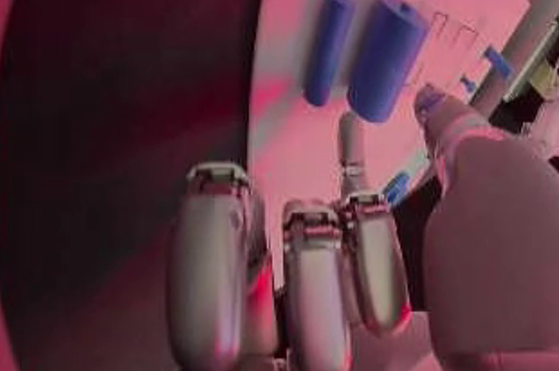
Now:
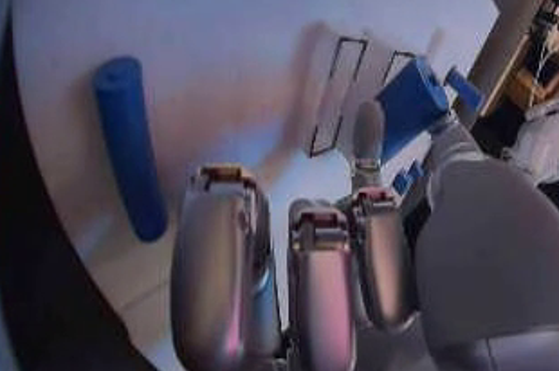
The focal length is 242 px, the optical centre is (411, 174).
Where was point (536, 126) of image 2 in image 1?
[553, 106]
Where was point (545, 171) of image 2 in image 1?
[556, 146]
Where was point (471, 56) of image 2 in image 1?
[504, 38]
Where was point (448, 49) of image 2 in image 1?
[488, 30]
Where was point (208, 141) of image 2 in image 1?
[351, 57]
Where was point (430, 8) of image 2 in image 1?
out of view
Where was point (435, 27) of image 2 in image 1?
[482, 13]
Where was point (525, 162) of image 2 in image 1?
[540, 137]
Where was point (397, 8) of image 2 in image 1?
out of view
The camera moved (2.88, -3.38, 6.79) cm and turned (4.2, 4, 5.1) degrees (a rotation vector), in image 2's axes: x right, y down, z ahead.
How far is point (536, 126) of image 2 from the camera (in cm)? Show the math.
Same point in image 1: (553, 106)
Lens distortion: too large to triangulate
Estimated depth ≈ 36.3 cm
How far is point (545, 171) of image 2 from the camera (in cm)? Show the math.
Same point in image 1: (556, 146)
Lens distortion: too large to triangulate
Estimated depth ≈ 34.4 cm
